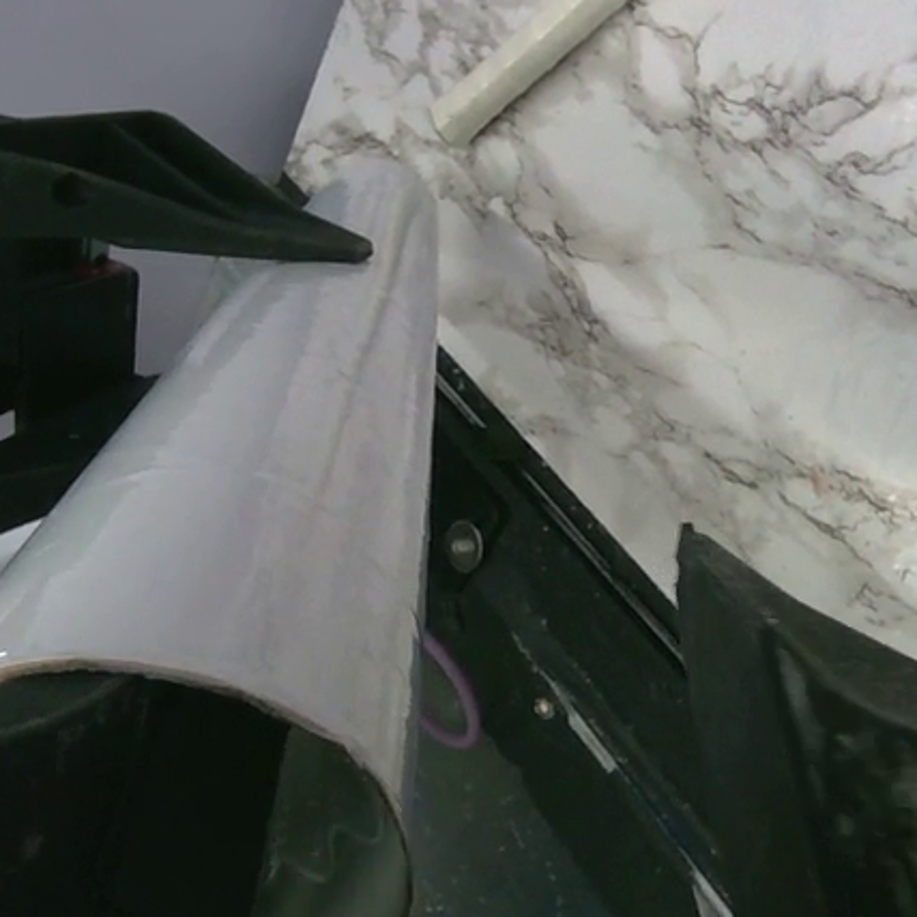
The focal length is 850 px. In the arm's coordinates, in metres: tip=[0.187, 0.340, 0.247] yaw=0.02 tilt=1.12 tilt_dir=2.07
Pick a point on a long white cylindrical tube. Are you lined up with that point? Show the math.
Long white cylindrical tube: pixel (537, 39)
Where the gripper would land if lowered straight down: (493, 553)
Gap right in the image: about -0.169 m, after correcting for the viewing angle (in raw pixels, the point is right of the landing spot)
Gap up in the image: about 0.236 m
Image right, in the arm's axes = (cos(yaw), sin(yaw)) = (cos(0.02), sin(0.02)) = (1.000, 0.020)
Image up, in the arm's axes = (-sin(yaw), cos(yaw)) = (-0.020, 1.000)
Move = gap right * image right + gap up * image up = -0.169 * (1.000, 0.020) + 0.236 * (-0.020, 1.000) = (-0.174, 0.233) m
Goal = tip + move = (0.187, 0.340) + (-0.174, 0.233) = (0.013, 0.573) m
Length of the move = sqrt((-0.174)^2 + 0.233^2) = 0.291 m
Lined up (within 0.02 m)? 0.291 >= 0.02, so no
